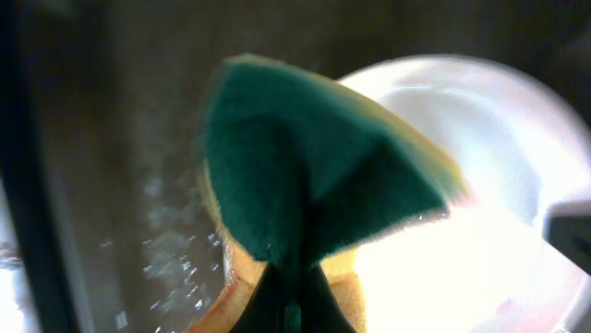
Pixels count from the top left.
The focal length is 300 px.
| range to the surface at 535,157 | 6.4 inches |
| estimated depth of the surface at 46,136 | 6.0 inches |
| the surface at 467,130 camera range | 6.3 inches |
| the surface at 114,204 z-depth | 6.5 inches |
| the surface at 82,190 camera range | 6.2 inches |
